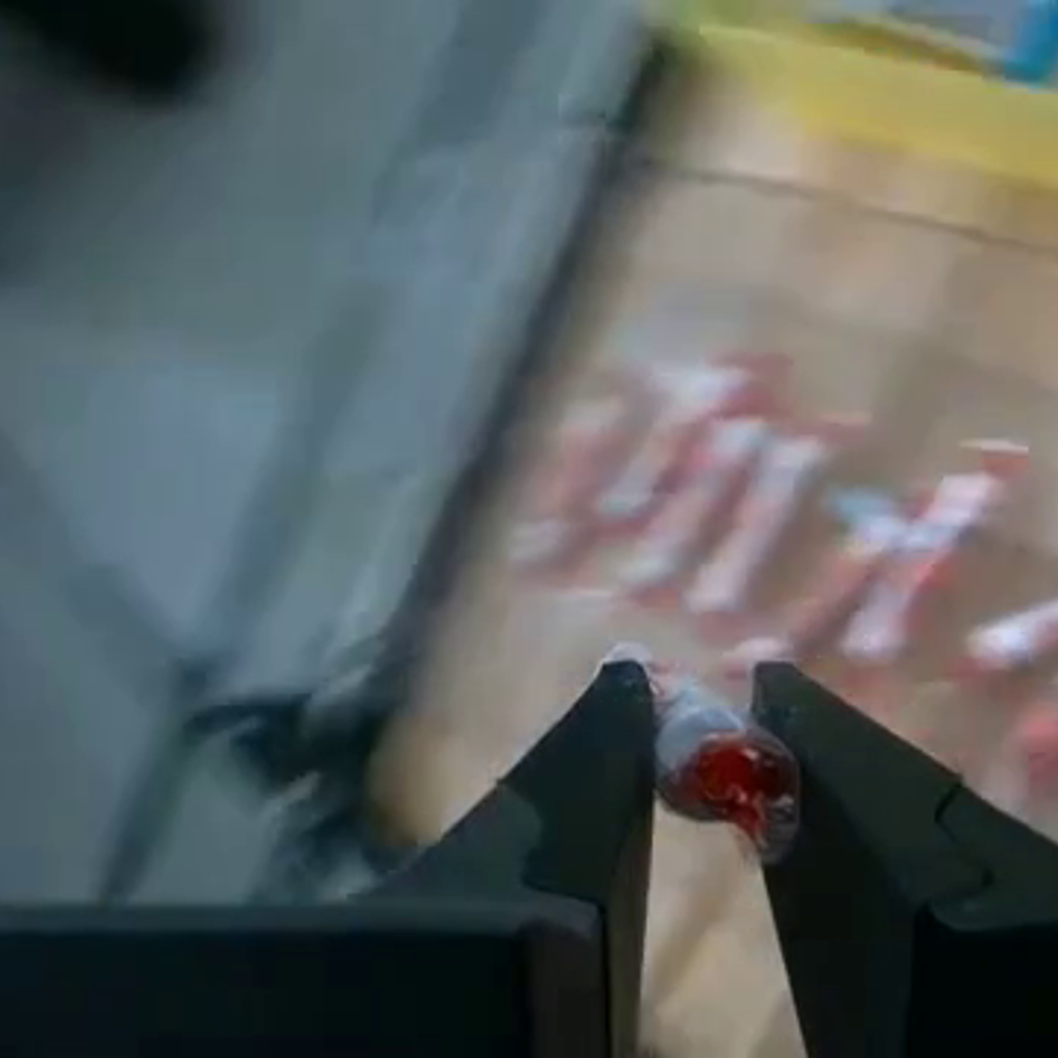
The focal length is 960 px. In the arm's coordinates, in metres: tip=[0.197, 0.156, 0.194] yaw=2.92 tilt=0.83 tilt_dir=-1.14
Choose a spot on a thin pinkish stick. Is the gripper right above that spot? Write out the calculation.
Thin pinkish stick: pixel (727, 771)
Spot straight below the gripper: (1040, 762)
Error right in the image ~ 0.011 m, ignoring height (the point only appears left of the landing spot because of the viewpoint)
Error up in the image ~ -0.009 m
Image right, in the arm's axes = (cos(yaw), sin(yaw)) = (cos(2.92), sin(2.92)) = (-0.976, 0.220)
Image up, in the arm's axes = (-sin(yaw), cos(yaw)) = (-0.220, -0.976)
Move = error right * image right + error up * image up = 0.011 * (-0.976, 0.220) + (-0.009) * (-0.220, -0.976) = (-0.009, 0.011) m
Target = tip + move = (0.197, 0.156) + (-0.009, 0.011) = (0.188, 0.167) m
Length of the move = sqrt((-0.009)**2 + 0.011**2) = 0.014 m
Lined up (within 0.02 m)? 0.014 < 0.02, so yes
